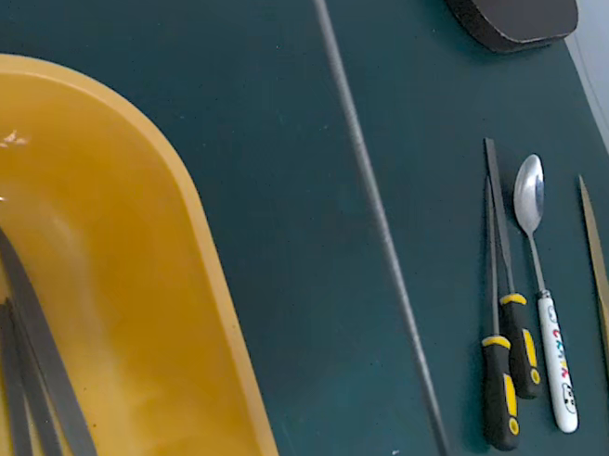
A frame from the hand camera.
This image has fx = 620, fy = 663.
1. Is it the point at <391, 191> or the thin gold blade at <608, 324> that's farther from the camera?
The thin gold blade at <608, 324>
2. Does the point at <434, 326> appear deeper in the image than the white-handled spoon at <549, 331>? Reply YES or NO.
NO
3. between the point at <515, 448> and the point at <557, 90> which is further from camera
The point at <557, 90>
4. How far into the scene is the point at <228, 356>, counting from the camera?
About 7.6 inches
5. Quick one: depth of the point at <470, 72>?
About 18.2 inches
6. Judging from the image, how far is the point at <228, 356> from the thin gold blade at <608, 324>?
About 14.9 inches
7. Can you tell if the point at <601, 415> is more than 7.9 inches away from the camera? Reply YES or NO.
YES
